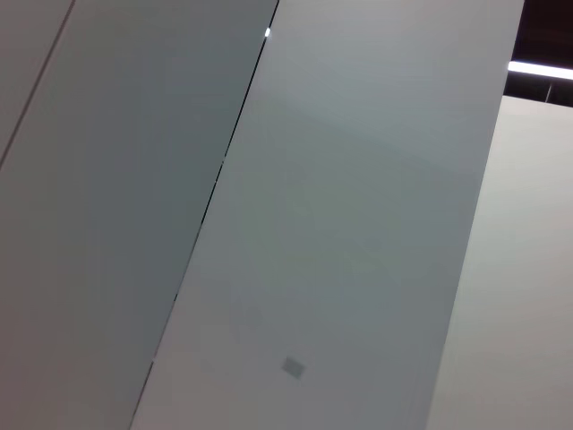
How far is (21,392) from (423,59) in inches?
29.69

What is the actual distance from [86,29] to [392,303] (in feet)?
1.835

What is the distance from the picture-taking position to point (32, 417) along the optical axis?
57.7cm

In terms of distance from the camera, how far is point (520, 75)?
415.3 cm

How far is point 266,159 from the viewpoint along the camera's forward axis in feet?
2.912

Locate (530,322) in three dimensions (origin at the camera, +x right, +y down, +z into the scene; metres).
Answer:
(1.188, 0.497, 2.619)

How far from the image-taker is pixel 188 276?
849 mm

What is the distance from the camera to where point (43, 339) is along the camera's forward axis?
0.562 m

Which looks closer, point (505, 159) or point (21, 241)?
point (21, 241)

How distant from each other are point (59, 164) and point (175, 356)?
40.1 centimetres

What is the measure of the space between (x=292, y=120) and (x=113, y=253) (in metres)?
0.391

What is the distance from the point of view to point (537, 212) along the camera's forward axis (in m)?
2.775

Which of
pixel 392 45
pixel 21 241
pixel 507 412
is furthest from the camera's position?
pixel 507 412

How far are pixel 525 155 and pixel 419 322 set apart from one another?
2.359 meters

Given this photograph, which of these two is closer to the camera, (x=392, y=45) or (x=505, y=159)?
(x=392, y=45)

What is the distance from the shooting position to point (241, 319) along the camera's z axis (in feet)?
2.725

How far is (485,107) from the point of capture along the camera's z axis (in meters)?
0.889

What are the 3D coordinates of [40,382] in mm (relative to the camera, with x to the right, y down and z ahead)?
(-251, 173, 576)

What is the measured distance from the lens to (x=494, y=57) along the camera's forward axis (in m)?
0.907

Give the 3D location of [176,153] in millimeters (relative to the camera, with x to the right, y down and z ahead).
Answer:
(-139, -86, 734)

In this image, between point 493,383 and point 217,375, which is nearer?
point 217,375

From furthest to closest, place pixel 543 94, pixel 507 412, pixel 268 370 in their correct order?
pixel 543 94 → pixel 507 412 → pixel 268 370

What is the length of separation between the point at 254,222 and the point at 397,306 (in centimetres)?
25.4
